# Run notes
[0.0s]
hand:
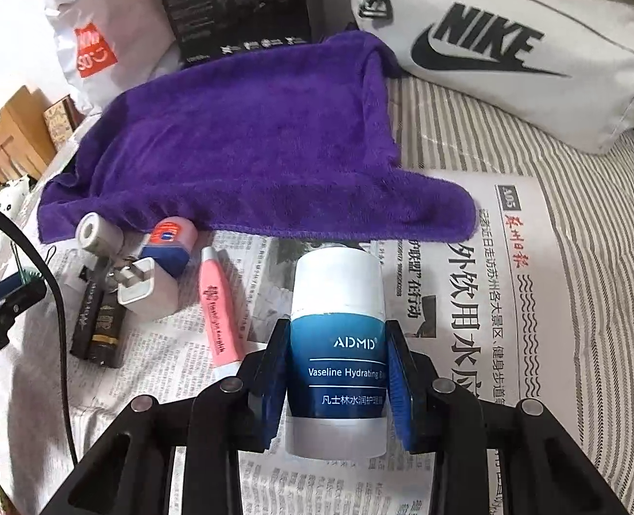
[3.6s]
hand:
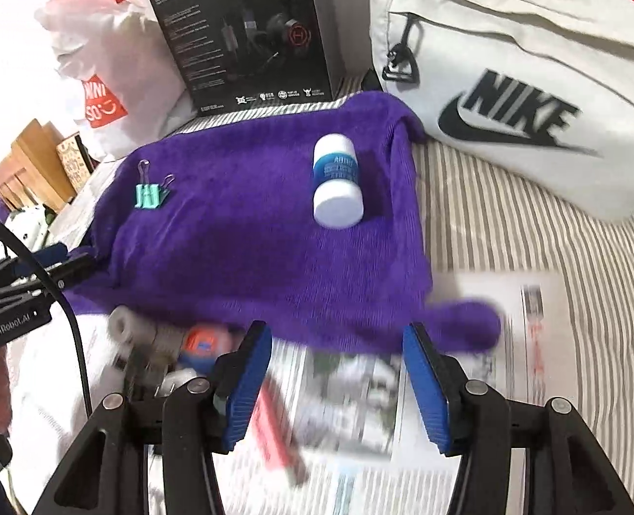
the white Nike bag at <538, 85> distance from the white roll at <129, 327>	35.2 centimetres
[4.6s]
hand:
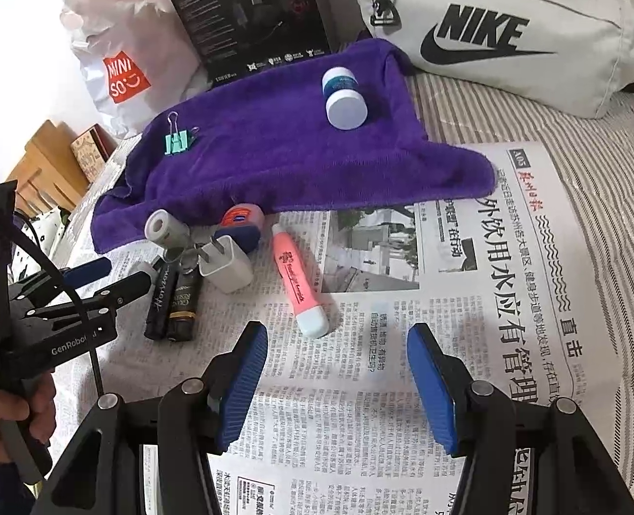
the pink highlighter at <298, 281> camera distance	18.1 centimetres
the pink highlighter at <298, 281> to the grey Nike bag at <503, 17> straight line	29.7 centimetres
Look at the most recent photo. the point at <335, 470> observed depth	12.5 centimetres
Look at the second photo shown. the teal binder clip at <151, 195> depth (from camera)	29.2 centimetres
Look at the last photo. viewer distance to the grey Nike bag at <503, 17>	16.9 centimetres
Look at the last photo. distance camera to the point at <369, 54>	28.0 centimetres
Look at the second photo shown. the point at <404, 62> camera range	21.3 centimetres
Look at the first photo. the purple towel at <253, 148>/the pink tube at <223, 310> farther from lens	the purple towel
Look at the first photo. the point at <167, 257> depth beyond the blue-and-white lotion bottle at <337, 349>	7.7 centimetres
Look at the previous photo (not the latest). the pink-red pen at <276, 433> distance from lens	15.3 centimetres
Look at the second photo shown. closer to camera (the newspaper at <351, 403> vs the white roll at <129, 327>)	the newspaper
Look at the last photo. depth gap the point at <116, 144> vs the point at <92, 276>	48.3 centimetres
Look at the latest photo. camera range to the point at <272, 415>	14.7 centimetres
